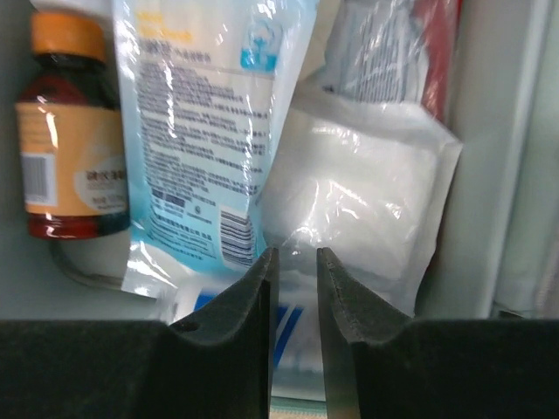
From the camera's viewpoint, is the surface at [541, 156] closer in than the surface at [393, 133]? Return JSON.
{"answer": true}
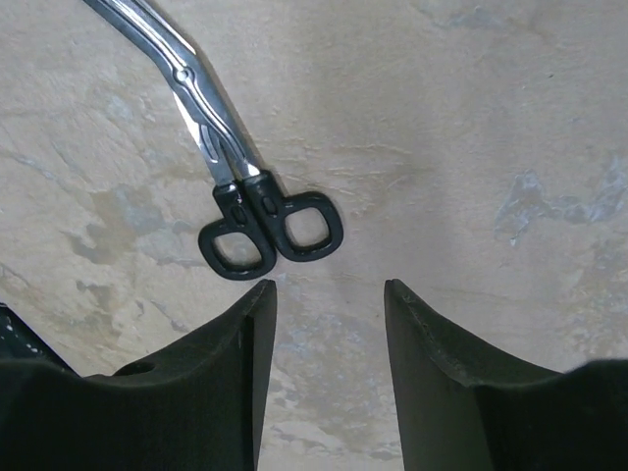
From the camera's viewpoint, is the surface at [136, 81] closer in than the surface at [152, 257]? Return JSON.
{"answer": true}
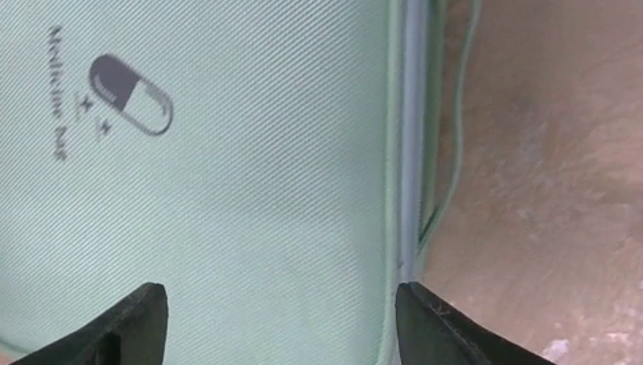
From the camera's viewpoint, is the surface at [304, 211] closer in than the surface at [524, 14]? Return JSON.
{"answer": true}
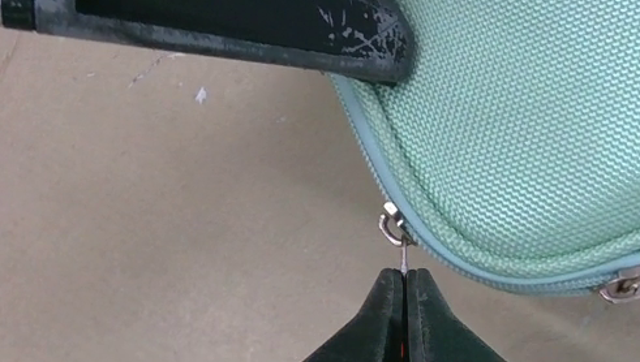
From the camera's viewpoint, is the surface at [398, 20] closer in than the surface at [177, 189]? Return JSON.
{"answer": true}
